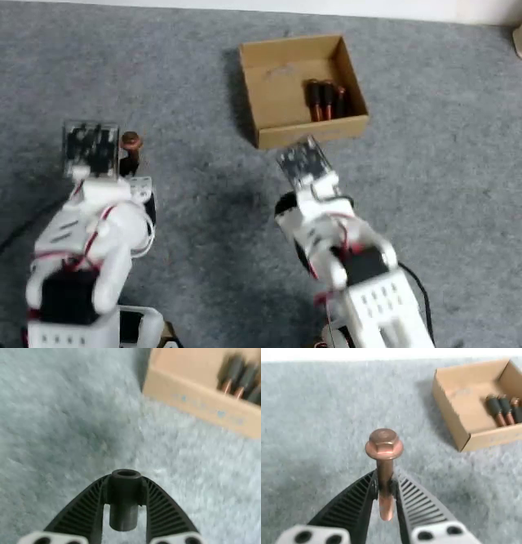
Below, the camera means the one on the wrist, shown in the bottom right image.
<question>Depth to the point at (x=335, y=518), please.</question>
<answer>It's roughly 8.7 centimetres from the lens.</answer>
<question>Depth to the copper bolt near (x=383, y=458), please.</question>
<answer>It's roughly 10.5 centimetres from the lens.</answer>
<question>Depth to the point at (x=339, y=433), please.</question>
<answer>It's roughly 34.6 centimetres from the lens.</answer>
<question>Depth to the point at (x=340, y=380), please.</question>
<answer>It's roughly 43.1 centimetres from the lens.</answer>
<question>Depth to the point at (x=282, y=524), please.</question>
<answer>It's roughly 25.7 centimetres from the lens.</answer>
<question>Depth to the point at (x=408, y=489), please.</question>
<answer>It's roughly 10.6 centimetres from the lens.</answer>
